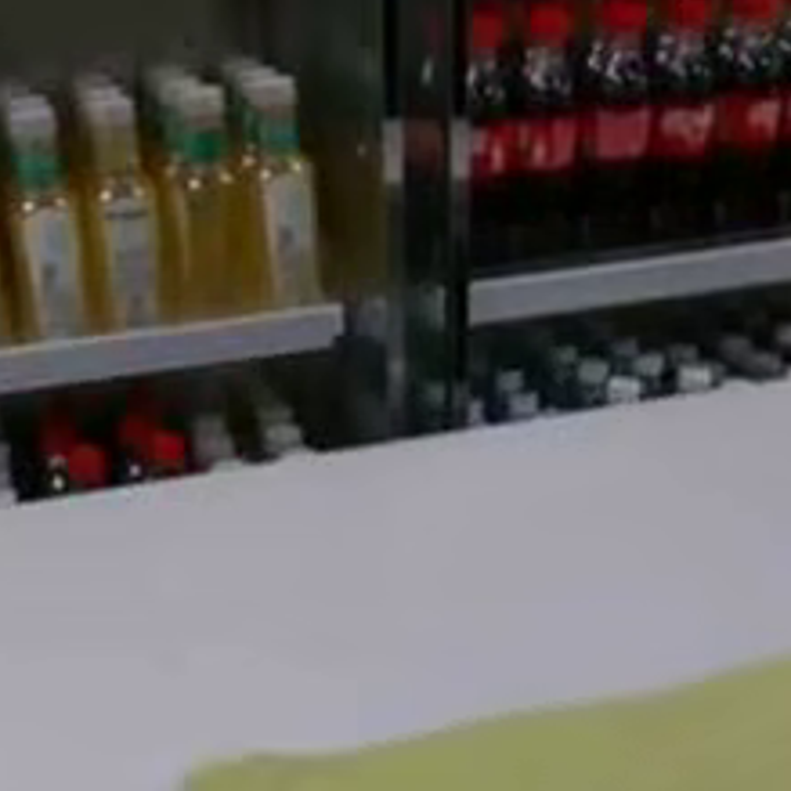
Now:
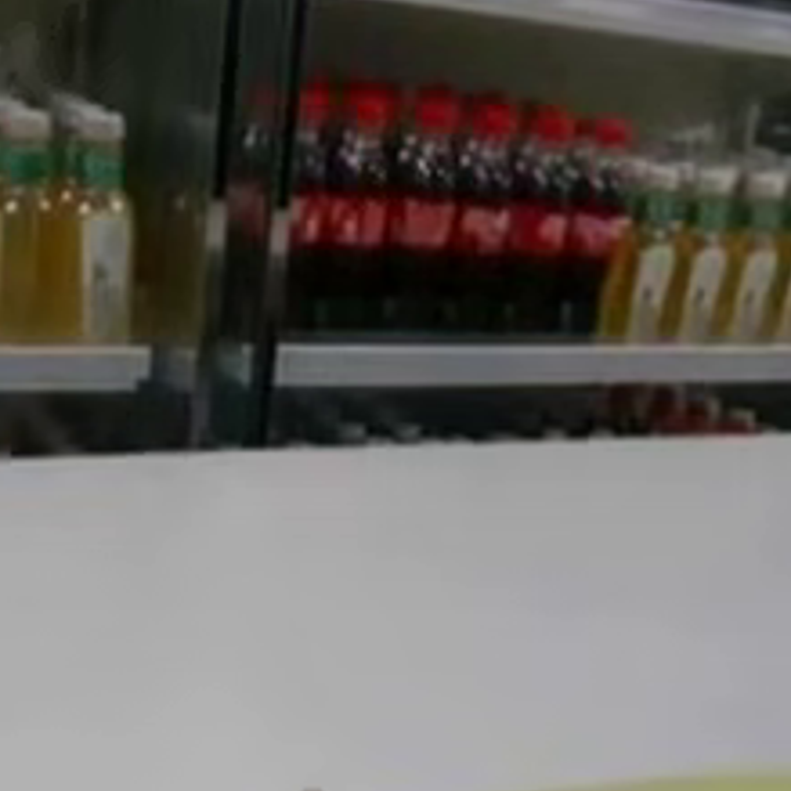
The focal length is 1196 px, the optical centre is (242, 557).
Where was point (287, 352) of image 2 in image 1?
[480, 289]
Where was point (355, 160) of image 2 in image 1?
[538, 78]
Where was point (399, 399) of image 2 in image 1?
[611, 315]
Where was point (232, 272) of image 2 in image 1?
[416, 221]
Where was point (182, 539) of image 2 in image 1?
[346, 542]
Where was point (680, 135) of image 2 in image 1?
out of view
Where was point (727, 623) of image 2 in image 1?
out of view
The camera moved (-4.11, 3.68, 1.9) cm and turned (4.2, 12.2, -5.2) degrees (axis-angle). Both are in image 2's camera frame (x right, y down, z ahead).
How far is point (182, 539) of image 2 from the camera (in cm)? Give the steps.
In image 1: (346, 542)
Lens distortion: small
With the camera's turn undone = (346, 542) rotated by (-4.2, -12.2, 5.2) degrees = (87, 628)
Parallax in x = 87 − 182 = -95 px
Pixels from centre = 87 − 242 = -155 px
Depth = (focal length × move right − pixels from centre × move ahead) ÷ parallax = (1196 × (-4.11) − (-155) × 1.9) ÷ (-95) = (-4915.56 − (-294.5)) ÷ (-95) = -4621.06 ÷ (-95) = 48.6 cm
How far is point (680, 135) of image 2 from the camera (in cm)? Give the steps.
In image 1: out of view, so can't triangulate
Depth by eye ≈ 163.0 cm
